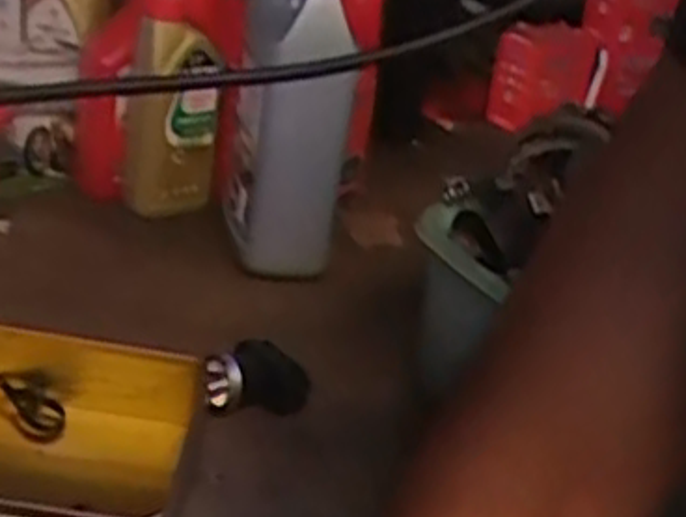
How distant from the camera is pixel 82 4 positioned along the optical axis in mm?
1397

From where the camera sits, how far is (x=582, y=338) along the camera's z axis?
1.044 ft

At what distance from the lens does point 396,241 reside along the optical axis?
1.389m

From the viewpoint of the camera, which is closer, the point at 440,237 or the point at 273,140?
the point at 440,237

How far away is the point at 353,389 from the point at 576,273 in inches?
39.27

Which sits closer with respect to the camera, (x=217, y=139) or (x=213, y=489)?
(x=213, y=489)

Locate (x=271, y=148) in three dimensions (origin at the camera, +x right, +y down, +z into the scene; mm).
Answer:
(-74, -114, 1150)

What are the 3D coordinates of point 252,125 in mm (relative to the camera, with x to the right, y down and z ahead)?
(-94, -137, 1151)

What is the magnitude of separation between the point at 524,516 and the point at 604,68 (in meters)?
1.646

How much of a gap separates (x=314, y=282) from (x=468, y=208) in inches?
13.92

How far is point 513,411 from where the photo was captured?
0.332 meters

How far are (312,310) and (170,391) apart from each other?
0.380 meters

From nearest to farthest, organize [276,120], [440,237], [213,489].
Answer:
1. [213,489]
2. [440,237]
3. [276,120]

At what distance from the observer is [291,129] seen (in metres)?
1.131

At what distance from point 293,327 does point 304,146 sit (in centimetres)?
21.7

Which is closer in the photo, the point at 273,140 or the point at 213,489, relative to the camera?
the point at 213,489

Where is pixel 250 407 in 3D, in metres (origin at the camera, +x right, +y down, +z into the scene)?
(-0.077, 0.125, 0.928)

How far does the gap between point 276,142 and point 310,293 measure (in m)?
0.199

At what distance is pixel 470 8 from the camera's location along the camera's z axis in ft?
7.083

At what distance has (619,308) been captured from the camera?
309mm

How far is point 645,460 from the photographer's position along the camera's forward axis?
0.331 meters

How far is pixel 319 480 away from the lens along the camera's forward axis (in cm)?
86.4

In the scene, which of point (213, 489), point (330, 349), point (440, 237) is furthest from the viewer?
point (330, 349)
